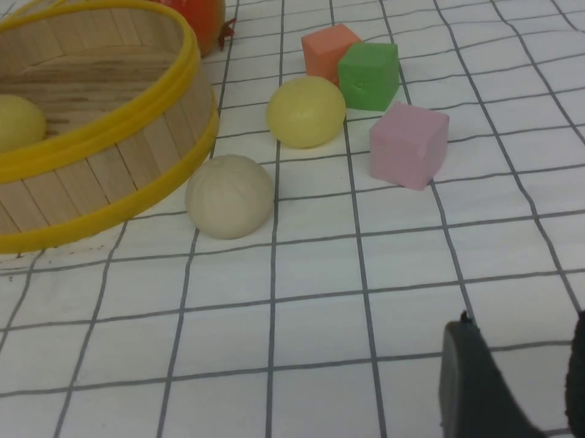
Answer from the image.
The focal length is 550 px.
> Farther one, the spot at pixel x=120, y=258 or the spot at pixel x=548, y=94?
the spot at pixel x=548, y=94
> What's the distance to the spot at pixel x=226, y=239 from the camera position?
13.6 inches
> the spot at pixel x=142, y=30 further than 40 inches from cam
no
